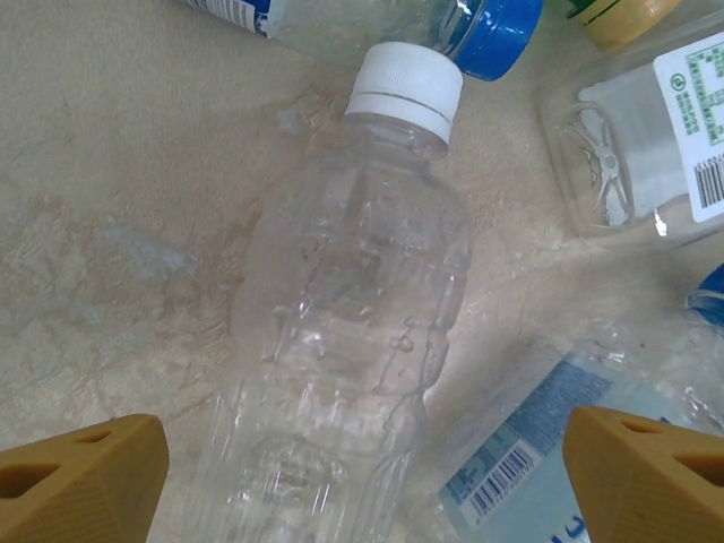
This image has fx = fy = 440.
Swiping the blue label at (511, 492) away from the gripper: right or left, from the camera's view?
Right
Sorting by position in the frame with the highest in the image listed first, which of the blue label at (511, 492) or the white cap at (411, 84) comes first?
The white cap
